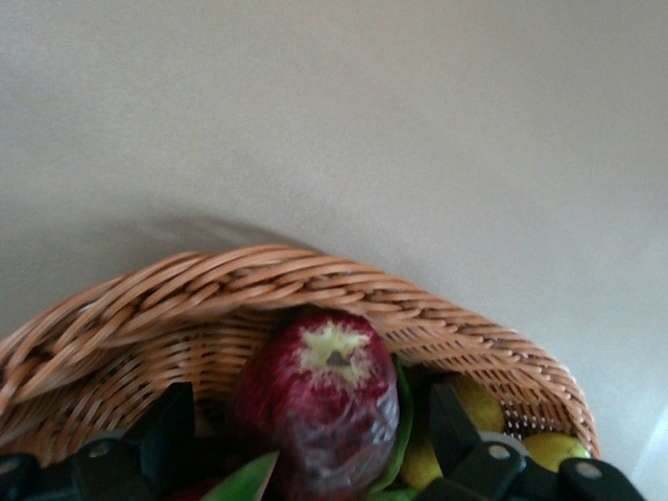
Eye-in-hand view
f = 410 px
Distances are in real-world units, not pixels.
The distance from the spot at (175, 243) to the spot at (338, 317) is 8.3 cm.
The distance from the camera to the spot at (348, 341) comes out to 15.1 cm.
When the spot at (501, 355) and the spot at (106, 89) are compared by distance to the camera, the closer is the spot at (106, 89).
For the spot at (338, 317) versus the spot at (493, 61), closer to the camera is the spot at (338, 317).
